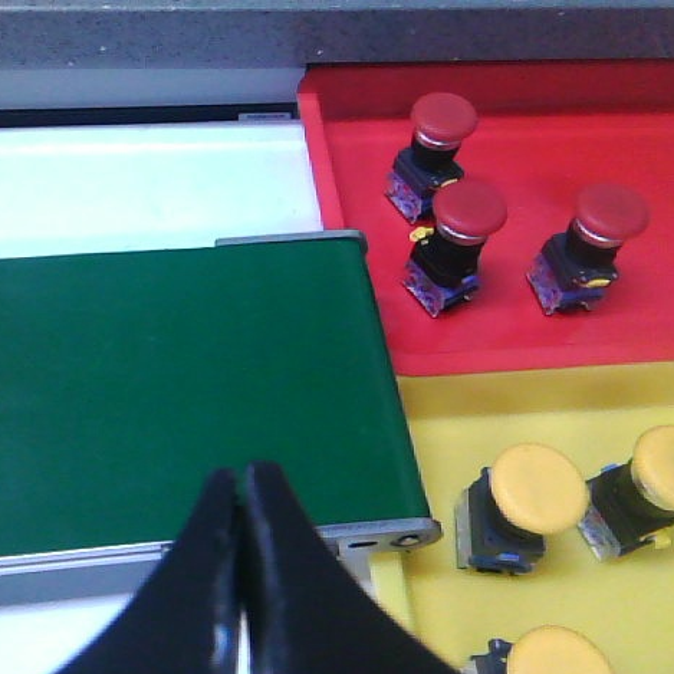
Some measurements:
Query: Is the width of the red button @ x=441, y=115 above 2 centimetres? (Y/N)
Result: Y
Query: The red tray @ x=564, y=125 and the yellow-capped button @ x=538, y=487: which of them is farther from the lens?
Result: the red tray
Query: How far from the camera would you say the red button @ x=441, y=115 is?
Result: 16 inches
